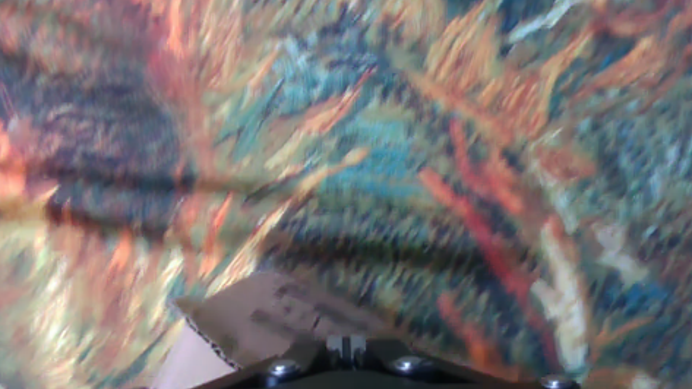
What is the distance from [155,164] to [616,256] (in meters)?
0.293

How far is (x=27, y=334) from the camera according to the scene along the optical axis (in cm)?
44.0

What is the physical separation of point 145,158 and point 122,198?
2.9 cm

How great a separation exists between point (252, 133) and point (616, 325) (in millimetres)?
254

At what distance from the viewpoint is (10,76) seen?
429 millimetres

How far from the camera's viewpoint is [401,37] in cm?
40.8

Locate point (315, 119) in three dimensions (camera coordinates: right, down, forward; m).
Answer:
(-0.019, -0.048, 0.416)

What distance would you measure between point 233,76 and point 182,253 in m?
0.118

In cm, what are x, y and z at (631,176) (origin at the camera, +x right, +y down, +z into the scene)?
(17.4, -1.1, 40.0)

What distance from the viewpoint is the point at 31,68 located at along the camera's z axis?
42.7cm

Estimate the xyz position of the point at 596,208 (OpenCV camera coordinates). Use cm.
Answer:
(15.3, 0.8, 40.3)

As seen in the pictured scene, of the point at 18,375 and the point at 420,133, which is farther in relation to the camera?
the point at 18,375

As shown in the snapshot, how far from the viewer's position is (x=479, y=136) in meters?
0.407

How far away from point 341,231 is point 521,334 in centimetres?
12.8

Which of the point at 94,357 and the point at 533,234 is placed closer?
the point at 533,234

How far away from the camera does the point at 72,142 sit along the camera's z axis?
430 millimetres

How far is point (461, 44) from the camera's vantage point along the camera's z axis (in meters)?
0.404

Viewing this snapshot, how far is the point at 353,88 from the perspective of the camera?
413 millimetres

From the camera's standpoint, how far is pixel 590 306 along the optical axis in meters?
0.406

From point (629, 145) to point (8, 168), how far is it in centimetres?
38.9

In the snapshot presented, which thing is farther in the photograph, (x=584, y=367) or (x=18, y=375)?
(x=18, y=375)
